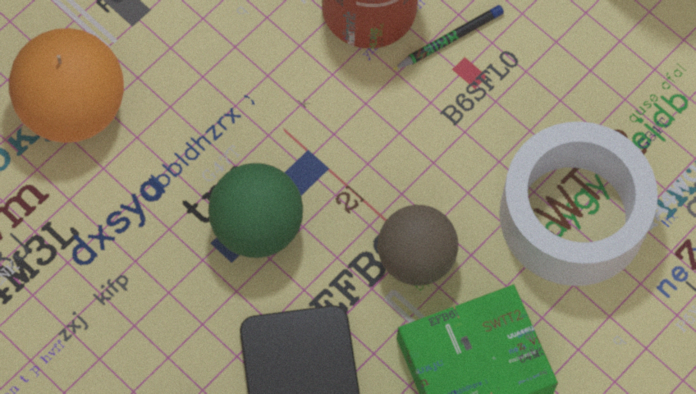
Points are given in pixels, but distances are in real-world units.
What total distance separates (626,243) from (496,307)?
0.328ft

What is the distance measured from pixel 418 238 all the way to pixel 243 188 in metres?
0.12

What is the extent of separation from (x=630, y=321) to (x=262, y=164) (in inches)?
11.13

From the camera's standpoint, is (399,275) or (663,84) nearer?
(399,275)

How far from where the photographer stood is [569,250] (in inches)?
53.44

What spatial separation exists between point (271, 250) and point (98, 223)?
5.29 inches

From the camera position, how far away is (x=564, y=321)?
1.39 meters

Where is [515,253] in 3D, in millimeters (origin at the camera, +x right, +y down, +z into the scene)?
(119, 40, 1402)

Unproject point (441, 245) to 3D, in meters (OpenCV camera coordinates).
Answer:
(0.064, 0.034, 1.354)

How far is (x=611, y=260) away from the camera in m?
1.36

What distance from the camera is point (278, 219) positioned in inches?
53.20

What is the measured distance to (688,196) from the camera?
1.43m

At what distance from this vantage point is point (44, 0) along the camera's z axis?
1.47 metres

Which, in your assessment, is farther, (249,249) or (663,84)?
(663,84)

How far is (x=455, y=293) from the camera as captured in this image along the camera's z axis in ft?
4.58

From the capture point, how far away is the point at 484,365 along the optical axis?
1.34 metres

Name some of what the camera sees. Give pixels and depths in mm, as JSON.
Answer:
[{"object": "ball", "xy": [418, 245], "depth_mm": 1349}]
